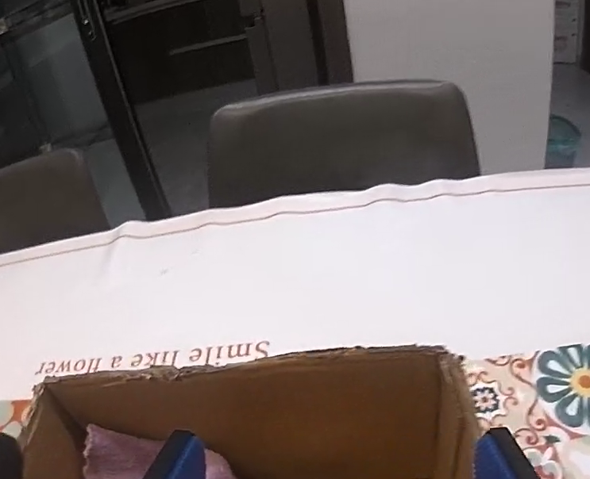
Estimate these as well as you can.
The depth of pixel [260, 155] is 0.68 m.
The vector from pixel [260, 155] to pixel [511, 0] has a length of 0.99 m.
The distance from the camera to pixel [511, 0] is 1.17 m.
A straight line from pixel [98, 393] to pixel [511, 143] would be 1.49 m long.
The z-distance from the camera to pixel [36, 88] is 1.53 m.
